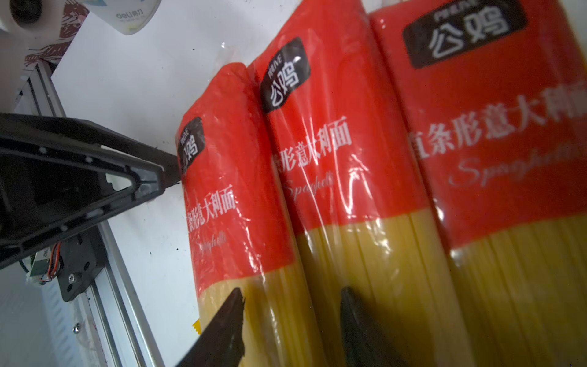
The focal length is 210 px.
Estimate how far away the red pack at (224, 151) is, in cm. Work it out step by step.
Real size ≈ 9.8 cm
Opposite edges: (212, 79), (246, 276)
Apparent size = √((246 - 212)² + (276 - 79)²) = 200 px
Depth = focal length · real size / apparent size = 210 · 9.8 / 200 = 10.3 cm
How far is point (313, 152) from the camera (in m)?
0.094
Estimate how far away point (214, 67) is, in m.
0.210
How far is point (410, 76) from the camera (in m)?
0.088
